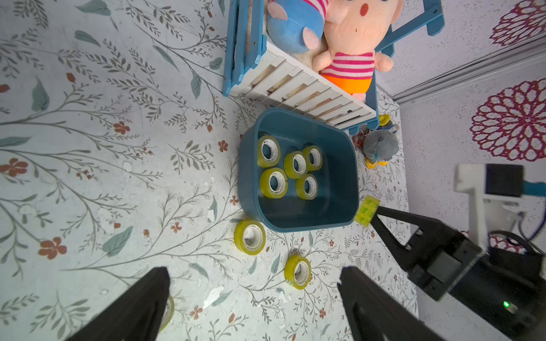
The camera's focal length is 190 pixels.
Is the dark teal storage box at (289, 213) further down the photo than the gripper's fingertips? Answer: No.
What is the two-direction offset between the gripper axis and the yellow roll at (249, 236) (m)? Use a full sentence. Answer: To line the gripper up with the yellow roll at (249, 236) in its own frame, it should move 0.017 m to the left and 0.132 m down.
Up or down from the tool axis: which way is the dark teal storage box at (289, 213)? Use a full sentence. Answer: To aim directly at the dark teal storage box at (289, 213), the end effector must shift, in its own frame, down.
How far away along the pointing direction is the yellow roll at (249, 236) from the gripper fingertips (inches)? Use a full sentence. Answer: In the gripper's forward direction, the gap from the tips to the yellow roll at (249, 236) measures 6.2 in.
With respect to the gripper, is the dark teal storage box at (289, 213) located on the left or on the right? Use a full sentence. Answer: Horizontally, the dark teal storage box at (289, 213) is offset from the gripper to the right.
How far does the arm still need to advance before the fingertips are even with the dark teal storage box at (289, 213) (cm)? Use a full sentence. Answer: The remaining forward travel before the fingers are even with the dark teal storage box at (289, 213) is 21.7 cm.
